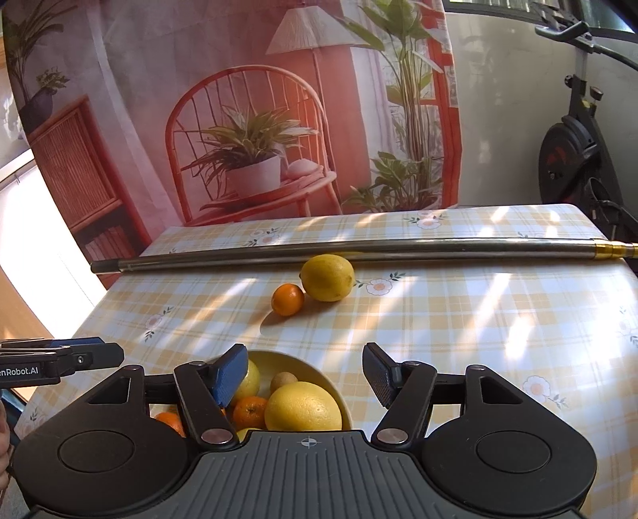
the lemon @ <326, 276> grasp width = 6 cm.
distance from camera to the orange @ <286, 302> = 34 cm.
the orange @ <286, 302> measured width = 4 cm.
